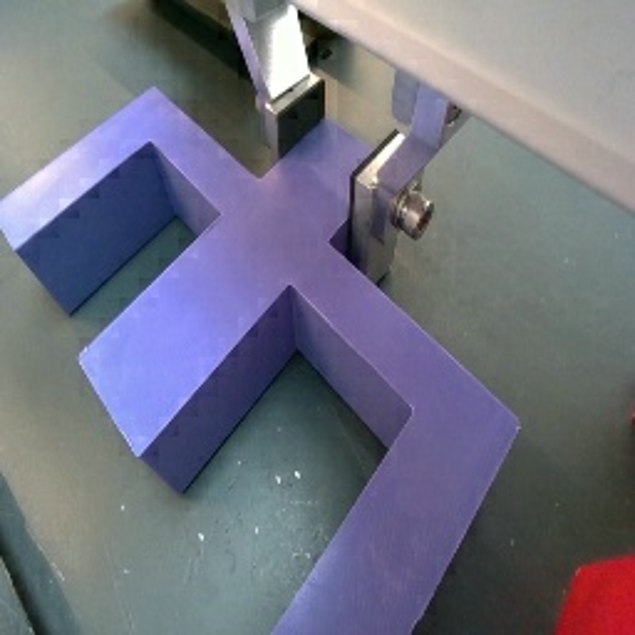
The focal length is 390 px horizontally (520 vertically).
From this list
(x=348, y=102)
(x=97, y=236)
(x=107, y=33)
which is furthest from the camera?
(x=107, y=33)

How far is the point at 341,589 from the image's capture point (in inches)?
3.37

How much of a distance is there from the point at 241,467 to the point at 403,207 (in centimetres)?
8.0

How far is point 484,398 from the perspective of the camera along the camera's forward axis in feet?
0.334

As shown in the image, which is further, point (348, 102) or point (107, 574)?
point (348, 102)

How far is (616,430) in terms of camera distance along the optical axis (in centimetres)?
12.2

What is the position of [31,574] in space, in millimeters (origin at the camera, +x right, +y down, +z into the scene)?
(-82, 57, 113)

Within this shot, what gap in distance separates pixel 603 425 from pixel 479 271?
55 millimetres

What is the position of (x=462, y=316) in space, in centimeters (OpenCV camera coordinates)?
(5.5, 0.0, 14.0)

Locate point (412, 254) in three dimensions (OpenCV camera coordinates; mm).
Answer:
(40, -19, 152)

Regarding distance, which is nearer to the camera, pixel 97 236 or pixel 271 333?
pixel 271 333

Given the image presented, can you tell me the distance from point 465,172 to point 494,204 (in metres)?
0.017

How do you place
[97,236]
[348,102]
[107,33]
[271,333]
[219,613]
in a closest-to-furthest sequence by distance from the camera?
[219,613] < [271,333] < [97,236] < [348,102] < [107,33]

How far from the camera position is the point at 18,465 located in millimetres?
126

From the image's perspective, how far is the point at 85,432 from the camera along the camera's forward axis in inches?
5.09

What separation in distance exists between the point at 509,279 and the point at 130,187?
152 millimetres

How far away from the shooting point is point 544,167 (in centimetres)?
16.8

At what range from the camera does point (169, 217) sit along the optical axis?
17.1 centimetres

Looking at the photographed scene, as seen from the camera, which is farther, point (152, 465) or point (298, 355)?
point (298, 355)

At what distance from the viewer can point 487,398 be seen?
0.102 meters

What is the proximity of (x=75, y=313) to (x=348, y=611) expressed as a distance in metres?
0.129

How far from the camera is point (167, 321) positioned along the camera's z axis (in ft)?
0.387

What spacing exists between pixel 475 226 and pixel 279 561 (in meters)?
0.119
